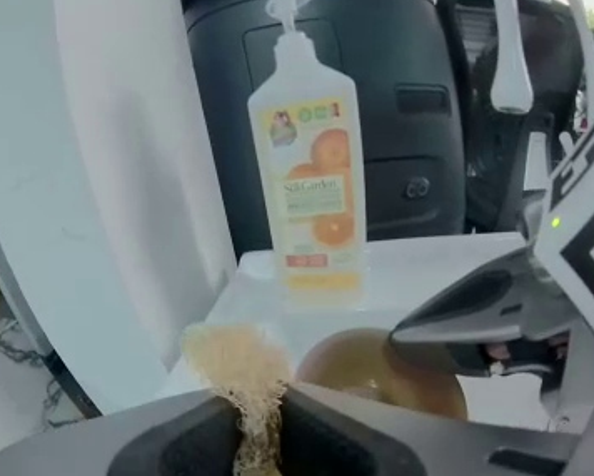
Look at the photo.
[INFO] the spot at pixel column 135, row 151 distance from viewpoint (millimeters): 200
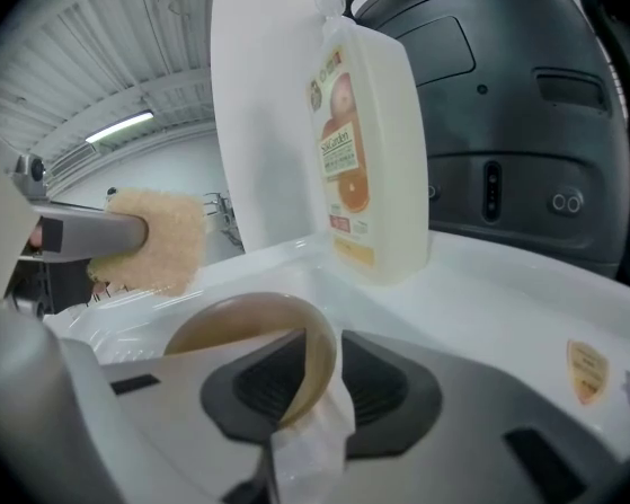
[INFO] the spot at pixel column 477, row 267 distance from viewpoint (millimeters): 110
